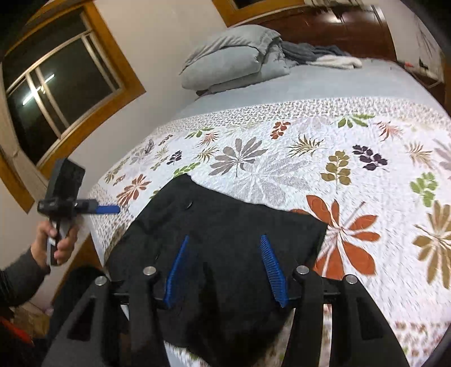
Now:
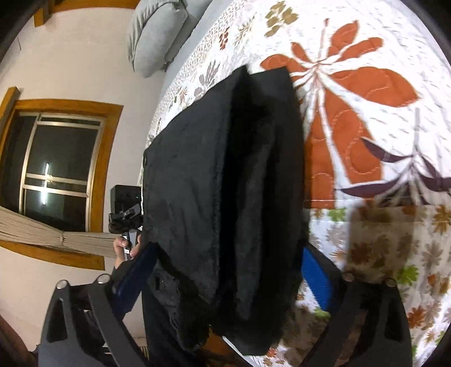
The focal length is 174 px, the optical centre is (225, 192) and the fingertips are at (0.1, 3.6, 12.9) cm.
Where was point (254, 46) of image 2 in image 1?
[308, 173]
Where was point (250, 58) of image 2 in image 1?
[301, 182]
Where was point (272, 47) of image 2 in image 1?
[321, 191]
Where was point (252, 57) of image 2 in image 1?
[303, 182]
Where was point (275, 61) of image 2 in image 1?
[318, 204]
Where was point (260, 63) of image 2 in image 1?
[307, 195]
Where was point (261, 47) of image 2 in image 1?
[313, 181]
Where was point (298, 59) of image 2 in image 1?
[332, 216]
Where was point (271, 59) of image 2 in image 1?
[316, 200]
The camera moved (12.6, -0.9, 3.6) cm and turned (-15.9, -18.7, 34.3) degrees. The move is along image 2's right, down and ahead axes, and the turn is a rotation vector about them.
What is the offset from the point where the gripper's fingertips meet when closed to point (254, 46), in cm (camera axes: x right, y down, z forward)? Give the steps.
Same point in image 1: (308, 173)
Lens distortion: noticeable, but triangulation still works here
Corrected for the turn = (308, 173) rotated by (15.9, 18.7, -34.3) degrees = (353, 28)
Shift in x = 353 - 254 = 99 px
Pixels from centre = 353 - 225 = 128 px
Depth = (focal length × move right - pixels from centre × move ahead) / shift = (174 × 12.6 - 128 × 3.6) / 99 = (2192.4 - 460.8) / 99 = 1731.6 / 99 = 17.5 cm
Right of the camera ≈ 4.1 cm
Down from the camera ≈ -20.4 cm
From the fingertips = (right, down, depth) - fingertips = (4.1, -20.4, 17.5) - (0.1, 3.6, 12.9) = (4.0, -24.0, 4.6) cm
Between the fingers? no
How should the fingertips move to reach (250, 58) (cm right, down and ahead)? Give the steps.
Same point in image 1: (301, 182)
Lens distortion: noticeable, but triangulation still works here
Corrected for the turn = (301, 182) rotated by (15.9, 18.7, -34.3) degrees = (349, 48)
Shift in x = 349 - 250 = 99 px
Pixels from centre = 349 - 225 = 124 px
Depth = (focal length × move right - pixels from centre × move ahead) / shift = (174 × 12.6 - 124 × 3.6) / 99 = (2192.4 - 446.4) / 99 = 1746 / 99 = 17.6 cm
Right of the camera ≈ 3.3 cm
Down from the camera ≈ -17.5 cm
From the fingertips = (right, down, depth) - fingertips = (3.3, -17.5, 17.6) - (0.1, 3.6, 12.9) = (3.2, -21.1, 4.7) cm
Between the fingers? no
